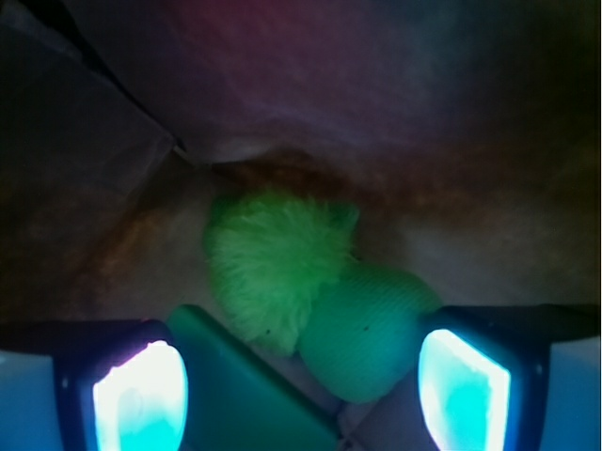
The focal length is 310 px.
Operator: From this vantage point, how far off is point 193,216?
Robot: About 10.4cm
